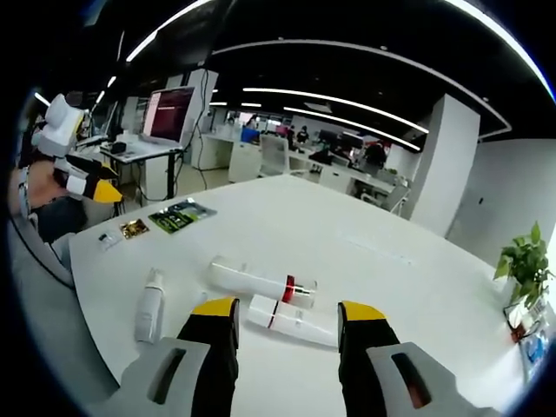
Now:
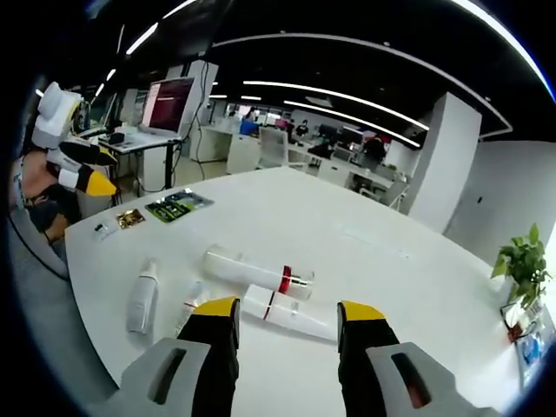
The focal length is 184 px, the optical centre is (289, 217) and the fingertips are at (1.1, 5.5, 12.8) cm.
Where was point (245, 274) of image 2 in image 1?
[250, 285]
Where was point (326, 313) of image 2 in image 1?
[329, 320]
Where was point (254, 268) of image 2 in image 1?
[258, 279]
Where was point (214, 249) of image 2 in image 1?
[218, 260]
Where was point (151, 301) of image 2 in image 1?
[158, 311]
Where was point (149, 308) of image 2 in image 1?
[156, 319]
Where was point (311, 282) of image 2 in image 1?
[314, 291]
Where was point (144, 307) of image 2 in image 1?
[151, 318]
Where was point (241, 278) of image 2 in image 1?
[245, 288]
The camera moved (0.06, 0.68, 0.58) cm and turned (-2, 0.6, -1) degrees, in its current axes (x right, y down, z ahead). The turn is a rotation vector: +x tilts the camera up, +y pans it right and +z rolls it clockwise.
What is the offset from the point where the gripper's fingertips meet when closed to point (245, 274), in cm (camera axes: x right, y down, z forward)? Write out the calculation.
Match in image 1: (250, 285)
Lens distortion: small
With the camera's turn undone = (250, 285) rotated by (2, -0.6, 1) degrees = (247, 277)
Disparity in y = 277 - 274 = 3 px, too small to triangulate
Depth by eye ≈ 24.4 cm
Right of the camera ≈ -6.1 cm
Down from the camera ≈ 8.0 cm
Offset = (right, down, depth) - fingertips = (-6.1, 8.0, 24.4) - (1.1, 5.5, 12.8) = (-7.2, 2.5, 11.6) cm
Between the fingers? no
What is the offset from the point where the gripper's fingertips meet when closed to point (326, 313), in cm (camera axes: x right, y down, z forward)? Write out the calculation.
Match in image 1: (329, 320)
Lens distortion: too large to triangulate
Depth by eye ≈ 21.9 cm
Right of the camera ≈ 4.9 cm
Down from the camera ≈ 12.8 cm
Offset = (right, down, depth) - fingertips = (4.9, 12.8, 21.9) - (1.1, 5.5, 12.8) = (3.8, 7.3, 9.1) cm
Between the fingers? no
